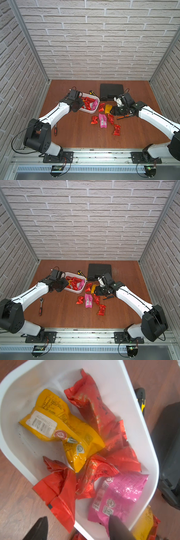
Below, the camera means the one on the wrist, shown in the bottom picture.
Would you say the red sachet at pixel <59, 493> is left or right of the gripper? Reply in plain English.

With respect to the fingers, the red sachet at pixel <59, 493> is located on the left.

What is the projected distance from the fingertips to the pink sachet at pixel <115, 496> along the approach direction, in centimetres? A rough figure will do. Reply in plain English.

The approach depth from the fingertips to the pink sachet at pixel <115, 496> is about 9 centimetres.

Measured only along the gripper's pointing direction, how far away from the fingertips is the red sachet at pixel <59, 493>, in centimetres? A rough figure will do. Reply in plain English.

The approach-axis offset between the TCP and the red sachet at pixel <59, 493> is 2 centimetres.

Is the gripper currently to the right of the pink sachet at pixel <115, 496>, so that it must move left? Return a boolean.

false

